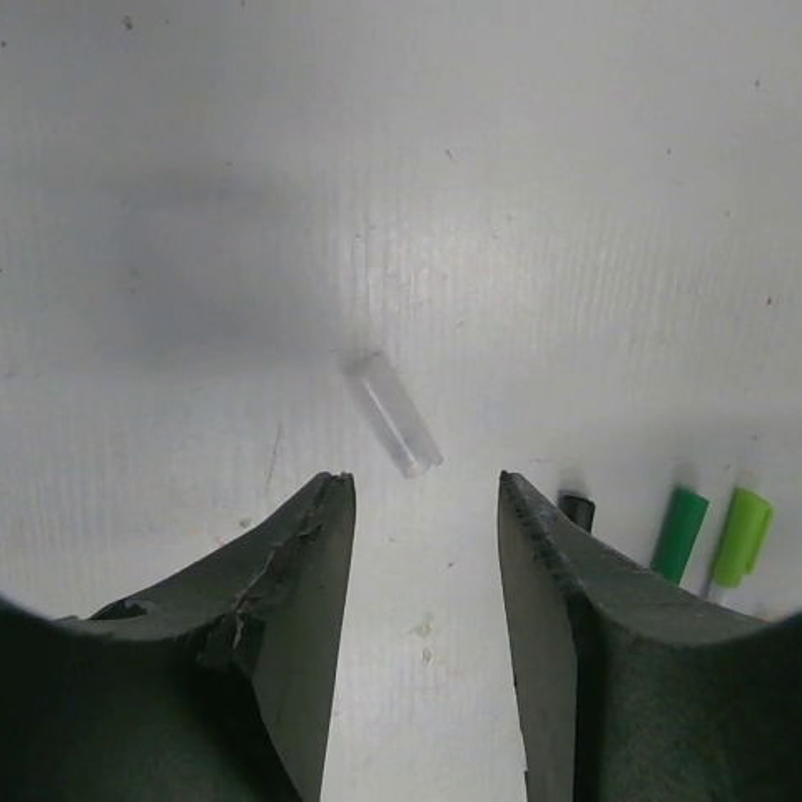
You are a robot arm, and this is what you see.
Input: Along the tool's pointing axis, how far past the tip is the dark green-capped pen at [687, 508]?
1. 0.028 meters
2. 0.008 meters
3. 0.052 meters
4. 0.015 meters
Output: 3.
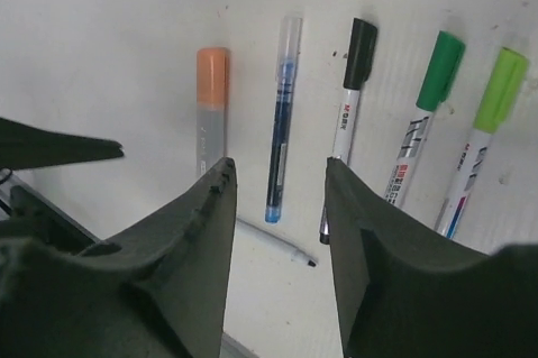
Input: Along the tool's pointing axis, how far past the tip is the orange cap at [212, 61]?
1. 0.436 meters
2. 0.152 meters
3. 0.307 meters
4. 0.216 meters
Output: 2.
